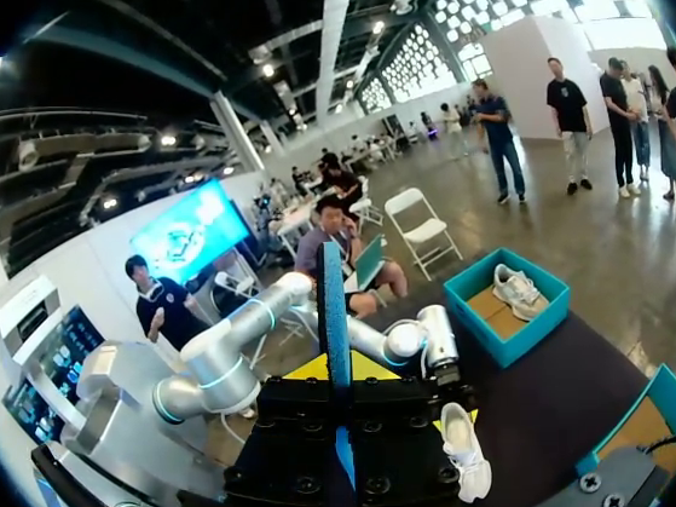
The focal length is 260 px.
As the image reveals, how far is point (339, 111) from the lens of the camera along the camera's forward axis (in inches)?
265.91

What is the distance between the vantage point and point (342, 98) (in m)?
6.63

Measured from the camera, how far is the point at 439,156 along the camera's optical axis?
19.373 ft

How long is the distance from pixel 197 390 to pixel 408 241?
2330 mm

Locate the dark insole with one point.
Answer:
(457,426)

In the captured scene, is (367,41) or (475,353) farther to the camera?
(367,41)

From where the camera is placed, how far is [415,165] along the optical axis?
626.8 centimetres

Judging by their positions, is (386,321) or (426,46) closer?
(386,321)

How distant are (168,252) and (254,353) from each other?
1.57 m

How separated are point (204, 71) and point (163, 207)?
3032 mm

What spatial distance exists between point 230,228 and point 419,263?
1.93m

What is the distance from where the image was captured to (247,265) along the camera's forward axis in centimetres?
444.8

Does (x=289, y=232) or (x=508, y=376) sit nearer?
(x=508, y=376)

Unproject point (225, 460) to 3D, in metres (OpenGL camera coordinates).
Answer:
(-0.980, -1.761, -1.481)

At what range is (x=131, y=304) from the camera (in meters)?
2.32

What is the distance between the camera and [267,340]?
9.621 feet

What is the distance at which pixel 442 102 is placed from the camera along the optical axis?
6163 mm

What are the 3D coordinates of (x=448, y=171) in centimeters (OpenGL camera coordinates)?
(235.9, 178.4, -492.8)
